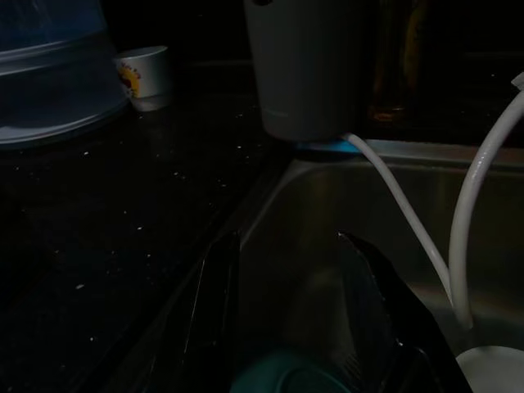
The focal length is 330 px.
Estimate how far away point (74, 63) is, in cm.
44.5
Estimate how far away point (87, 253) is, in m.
0.25
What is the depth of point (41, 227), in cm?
28.6
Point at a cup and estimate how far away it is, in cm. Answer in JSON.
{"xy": [145, 75], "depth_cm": 48.8}
